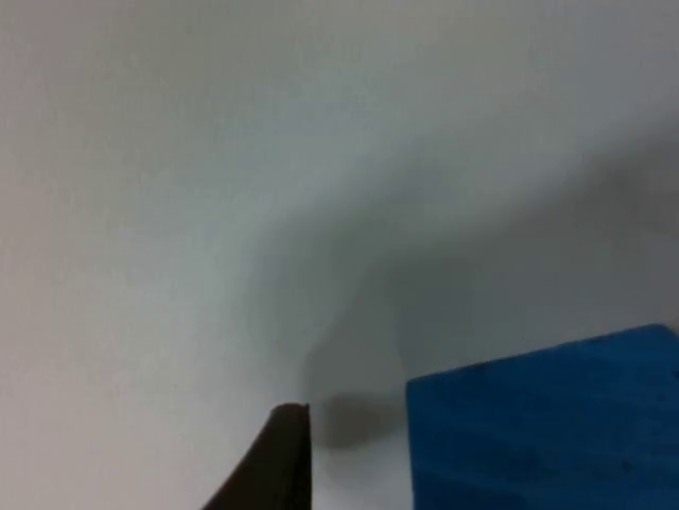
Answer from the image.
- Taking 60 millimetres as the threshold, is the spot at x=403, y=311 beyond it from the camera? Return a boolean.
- true
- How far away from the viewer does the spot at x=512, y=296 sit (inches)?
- roughly 4.6 inches
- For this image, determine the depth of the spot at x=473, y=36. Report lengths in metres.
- roughly 0.105 metres
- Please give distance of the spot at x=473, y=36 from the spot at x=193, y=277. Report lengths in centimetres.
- roughly 6.4 centimetres
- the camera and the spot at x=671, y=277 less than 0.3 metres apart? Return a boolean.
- true
